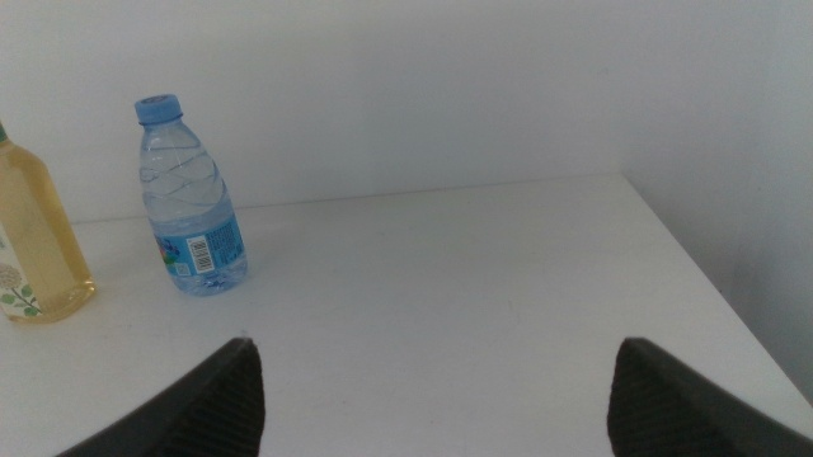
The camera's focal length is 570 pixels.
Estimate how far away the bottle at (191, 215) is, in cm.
46.8
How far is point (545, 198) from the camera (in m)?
0.613
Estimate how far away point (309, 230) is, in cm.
59.1
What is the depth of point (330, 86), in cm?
60.2
